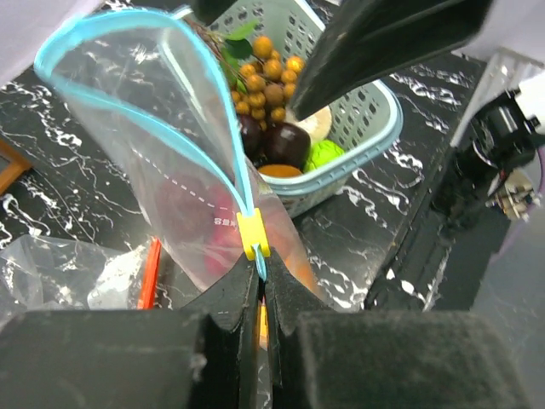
> What's the length of the vector from the surface at (x=250, y=60) to the surface at (x=209, y=306)? (Unit: millimetres) Leave out the unit.
422
> Depth estimate for the surface at (x=276, y=126), please. (Unit: millimetres) Leave out the unit.
451
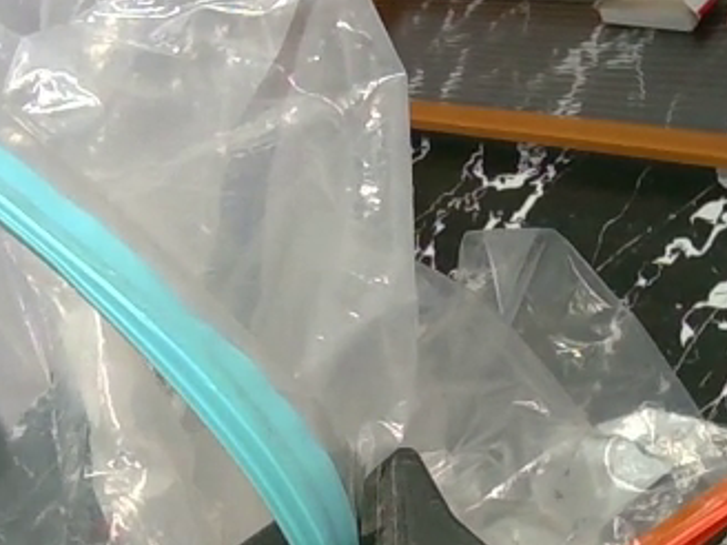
> What's the length of the vector from the surface at (x=590, y=444) to the surface at (x=493, y=519)? (Unit: millimetres) Leave out the unit.
58
> Depth estimate for the surface at (x=719, y=56), please. (Unit: millimetres) Leave out the unit.
571
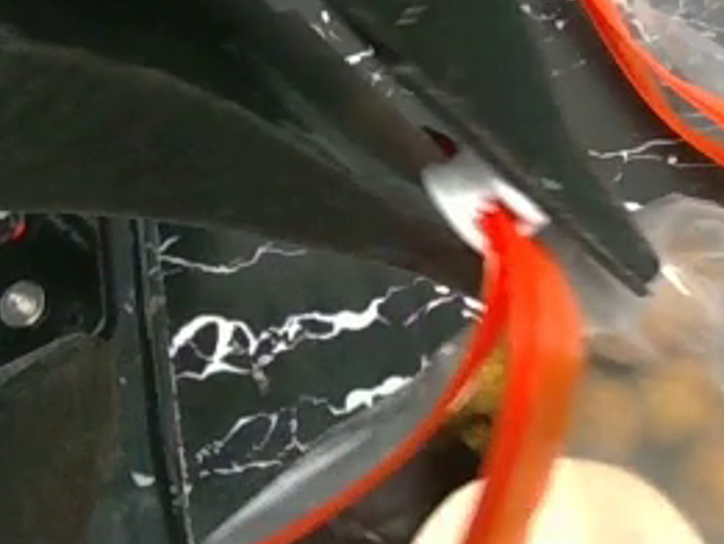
> What's the length of the vector from the surface at (x=503, y=495) to the surface at (x=592, y=59)? (Unit: millimetres) Leave out the unit.
360
> Depth estimate for the surface at (x=1, y=98), please. (Unit: millimetres) Leave out the unit.
82
